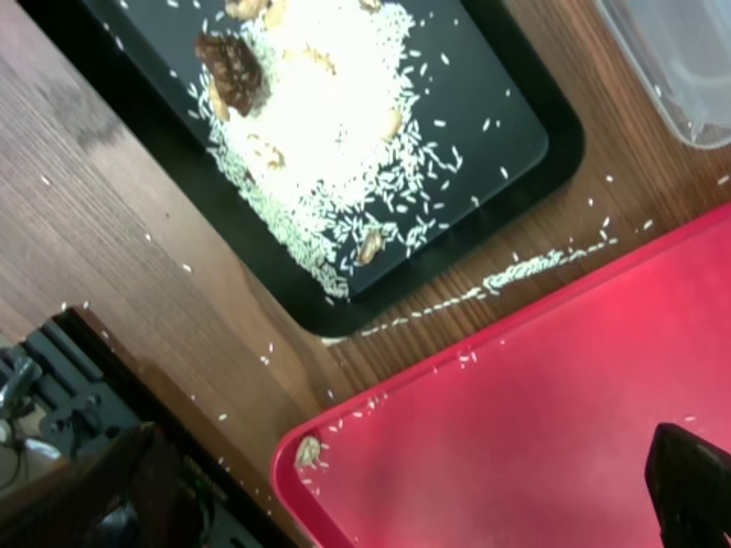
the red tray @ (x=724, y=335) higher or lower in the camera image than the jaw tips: higher
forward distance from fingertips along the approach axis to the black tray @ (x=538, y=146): 21.7 centimetres
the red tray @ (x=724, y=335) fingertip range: 29.6 centimetres
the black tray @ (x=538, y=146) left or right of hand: right
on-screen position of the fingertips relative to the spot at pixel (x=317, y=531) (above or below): above
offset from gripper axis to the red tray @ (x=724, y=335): right: 20.0 centimetres, then down: 10.0 centimetres
